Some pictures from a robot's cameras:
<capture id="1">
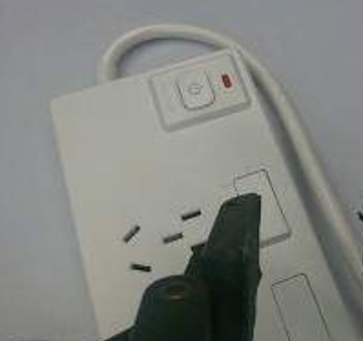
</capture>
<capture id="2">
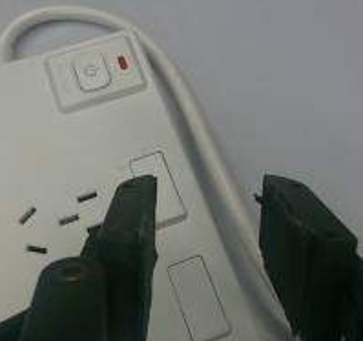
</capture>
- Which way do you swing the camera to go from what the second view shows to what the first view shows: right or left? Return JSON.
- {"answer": "left"}
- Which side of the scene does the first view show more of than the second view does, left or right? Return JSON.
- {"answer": "left"}
